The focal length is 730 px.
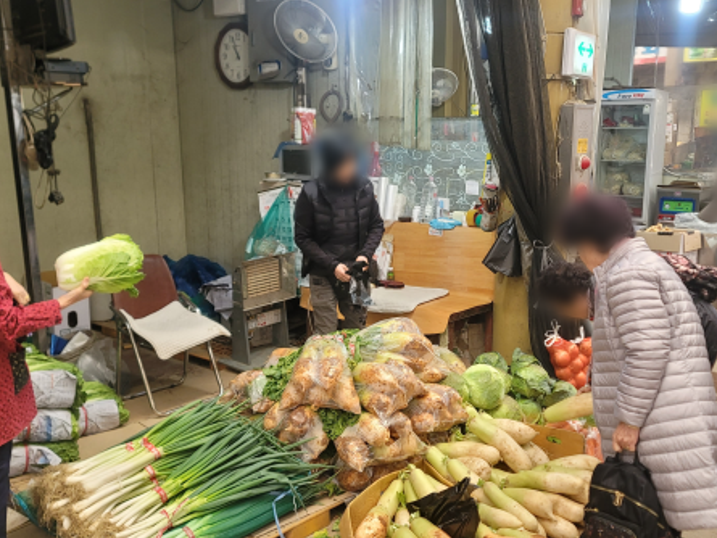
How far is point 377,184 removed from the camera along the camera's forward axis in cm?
619

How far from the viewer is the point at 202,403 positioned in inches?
140

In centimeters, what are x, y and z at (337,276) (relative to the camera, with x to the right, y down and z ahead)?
(-13, 5, 468)

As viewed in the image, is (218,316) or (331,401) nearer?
(331,401)

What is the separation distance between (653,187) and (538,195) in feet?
12.5

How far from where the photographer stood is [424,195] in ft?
20.3

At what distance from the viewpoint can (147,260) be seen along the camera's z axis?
5.63 metres

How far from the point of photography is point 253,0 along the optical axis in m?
6.71

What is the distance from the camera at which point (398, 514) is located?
306cm

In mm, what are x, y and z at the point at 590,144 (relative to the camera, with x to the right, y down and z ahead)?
(1619, -871, 4997)

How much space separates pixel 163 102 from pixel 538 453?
234 inches

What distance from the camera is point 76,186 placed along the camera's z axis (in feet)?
24.5

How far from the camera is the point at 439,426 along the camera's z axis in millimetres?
3562

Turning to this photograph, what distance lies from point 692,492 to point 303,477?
1686mm

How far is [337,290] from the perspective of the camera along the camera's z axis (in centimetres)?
485

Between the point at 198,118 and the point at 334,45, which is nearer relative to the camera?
the point at 334,45

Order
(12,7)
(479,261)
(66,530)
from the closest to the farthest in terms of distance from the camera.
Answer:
1. (66,530)
2. (12,7)
3. (479,261)

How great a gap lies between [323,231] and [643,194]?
4.68 meters

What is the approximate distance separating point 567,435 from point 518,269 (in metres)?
1.54

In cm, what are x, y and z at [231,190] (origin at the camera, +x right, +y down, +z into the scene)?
(-131, -80, 768)

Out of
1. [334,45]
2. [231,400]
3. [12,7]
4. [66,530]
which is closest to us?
[66,530]

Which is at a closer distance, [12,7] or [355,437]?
[355,437]

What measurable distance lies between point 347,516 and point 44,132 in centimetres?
315
